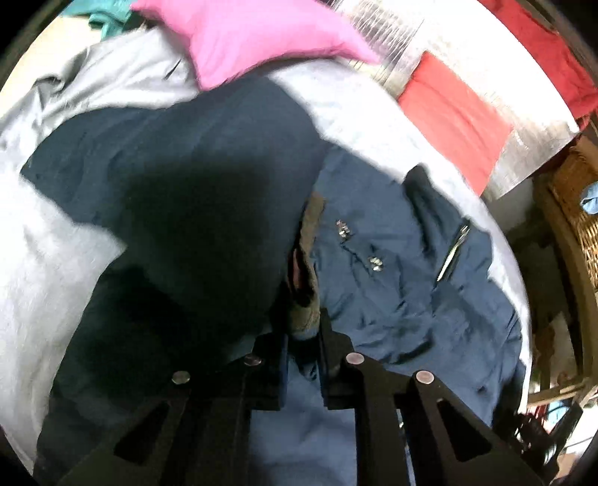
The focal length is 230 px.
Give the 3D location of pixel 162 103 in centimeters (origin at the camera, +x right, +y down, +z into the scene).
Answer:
(-17.9, -20.0, 21.2)

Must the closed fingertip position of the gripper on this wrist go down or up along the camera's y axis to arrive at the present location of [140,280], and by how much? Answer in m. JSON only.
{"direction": "up", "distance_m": 0.020}

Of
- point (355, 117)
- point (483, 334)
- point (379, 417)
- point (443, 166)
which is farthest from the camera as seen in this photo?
point (443, 166)

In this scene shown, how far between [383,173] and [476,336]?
0.756 ft

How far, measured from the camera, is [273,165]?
122 millimetres

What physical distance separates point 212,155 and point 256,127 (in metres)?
0.035

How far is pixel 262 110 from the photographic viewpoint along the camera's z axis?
12.4 centimetres

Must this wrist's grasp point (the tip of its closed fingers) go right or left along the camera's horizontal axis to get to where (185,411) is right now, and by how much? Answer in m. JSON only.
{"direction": "left", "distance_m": 0.033}

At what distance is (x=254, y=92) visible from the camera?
4.89 inches

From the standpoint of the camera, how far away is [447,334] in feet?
0.632

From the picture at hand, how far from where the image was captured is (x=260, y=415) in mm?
112

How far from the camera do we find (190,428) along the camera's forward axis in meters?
0.046

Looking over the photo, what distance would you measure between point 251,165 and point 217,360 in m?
0.108

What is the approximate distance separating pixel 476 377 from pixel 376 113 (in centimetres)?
46.0

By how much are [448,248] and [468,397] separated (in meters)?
0.177

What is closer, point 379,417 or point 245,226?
point 379,417

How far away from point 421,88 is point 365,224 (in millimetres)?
633

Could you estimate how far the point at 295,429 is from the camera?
0.114 meters

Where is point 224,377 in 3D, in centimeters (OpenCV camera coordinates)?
(-2.5, 4.1, 6.7)

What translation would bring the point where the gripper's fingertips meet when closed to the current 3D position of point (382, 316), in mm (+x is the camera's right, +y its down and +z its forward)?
(70, 16, 48)

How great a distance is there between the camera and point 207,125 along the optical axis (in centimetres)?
10.6

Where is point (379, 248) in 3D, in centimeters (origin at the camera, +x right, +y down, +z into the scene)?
(7.5, -0.7, 20.5)

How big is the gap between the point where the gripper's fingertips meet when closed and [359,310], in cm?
6.4

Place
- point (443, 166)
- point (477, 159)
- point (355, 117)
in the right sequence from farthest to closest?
point (477, 159)
point (443, 166)
point (355, 117)

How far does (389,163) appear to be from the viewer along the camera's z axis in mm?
337

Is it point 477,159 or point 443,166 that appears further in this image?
point 477,159

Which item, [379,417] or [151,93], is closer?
[379,417]
